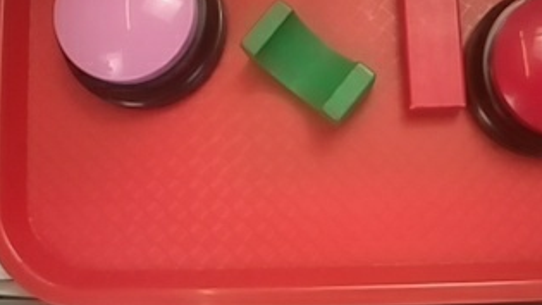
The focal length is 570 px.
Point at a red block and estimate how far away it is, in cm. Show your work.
Position in the image: (432, 19)
Edge pixels: (404, 23), (460, 19)
Size in pixels = √((460 - 404)² + (23 - 19)²) = 56 px
Real size ≈ 2.8 cm
Depth = focal length × real size / size in pixels = 570 × 2.8 / 56 = 28.5 cm
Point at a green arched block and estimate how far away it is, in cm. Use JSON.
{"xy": [308, 59], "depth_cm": 28.2}
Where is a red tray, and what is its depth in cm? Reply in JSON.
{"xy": [348, 245], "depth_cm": 29.2}
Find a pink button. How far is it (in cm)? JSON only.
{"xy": [133, 16], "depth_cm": 26.5}
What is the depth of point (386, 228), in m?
0.292
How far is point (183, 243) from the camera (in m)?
0.292
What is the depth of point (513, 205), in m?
0.293
